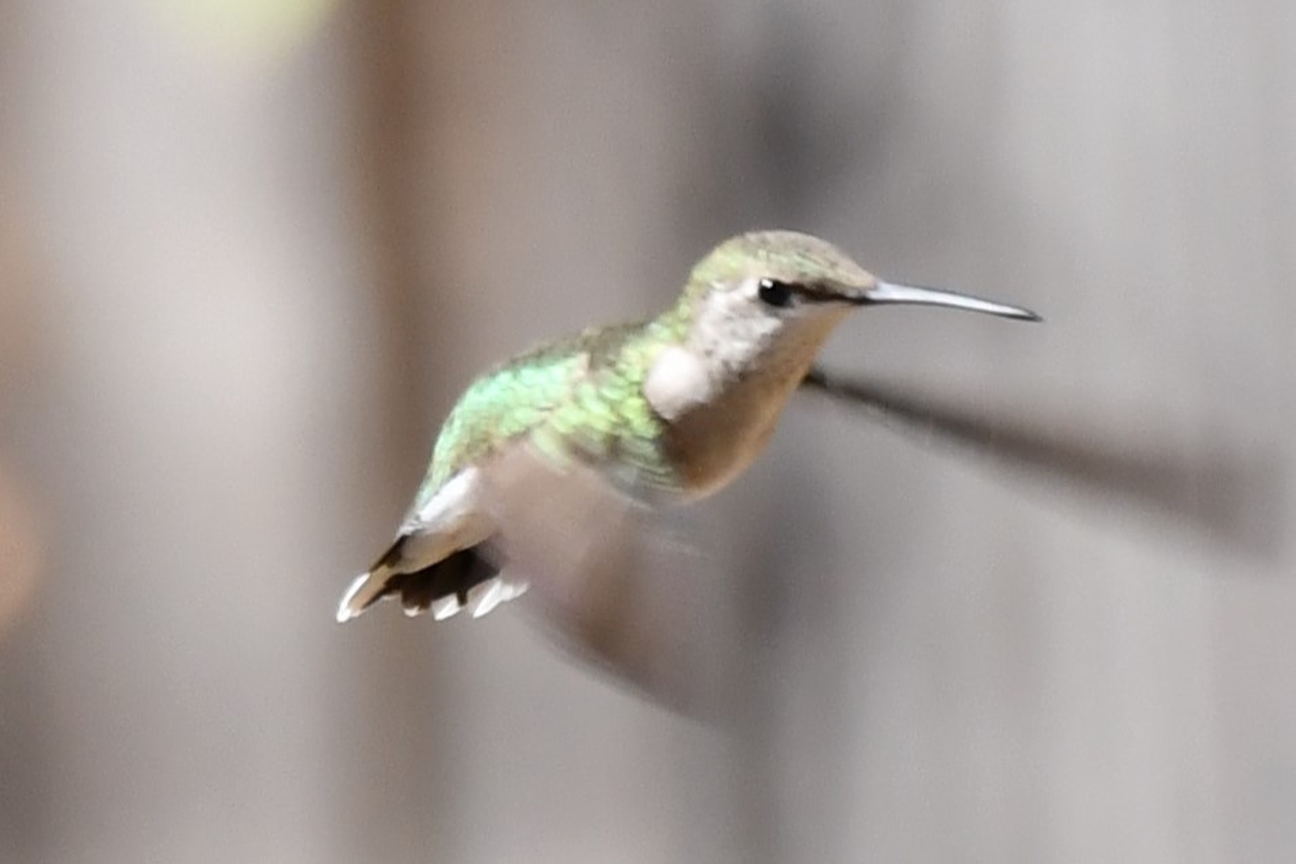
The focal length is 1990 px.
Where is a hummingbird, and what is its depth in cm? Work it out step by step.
Location: (625, 415)
Endpoints: (338, 611), (972, 296)
Apparent size = √((972 - 338)² + (611 - 296)²) = 708 px
Physical size ≈ 7.2 cm
Distance from the camera = focal length · physical size / apparent size = 1990 · 7.2 / 708 = 20.2 cm
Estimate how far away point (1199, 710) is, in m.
0.28
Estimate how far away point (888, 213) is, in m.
0.29
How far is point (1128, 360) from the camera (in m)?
0.28
